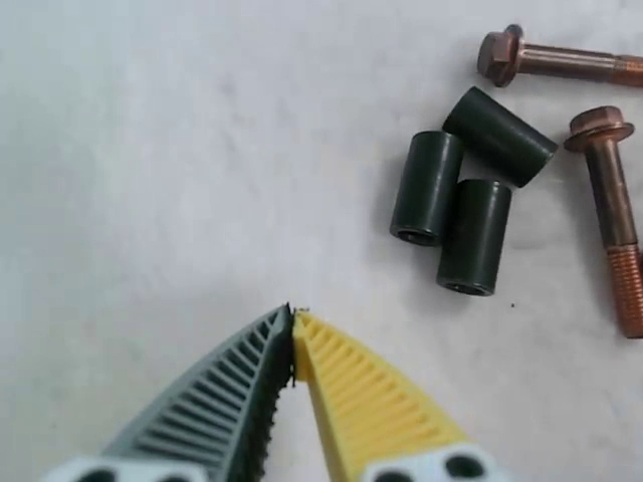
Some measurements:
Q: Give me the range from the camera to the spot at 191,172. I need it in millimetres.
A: 181 mm
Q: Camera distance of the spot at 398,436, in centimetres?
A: 8.6 cm
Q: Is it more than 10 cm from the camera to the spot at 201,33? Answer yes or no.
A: yes
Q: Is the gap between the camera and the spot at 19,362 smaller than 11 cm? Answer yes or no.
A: no
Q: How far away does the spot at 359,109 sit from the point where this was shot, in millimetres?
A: 179 mm
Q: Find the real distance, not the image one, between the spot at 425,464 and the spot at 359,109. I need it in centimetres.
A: 13.5 cm
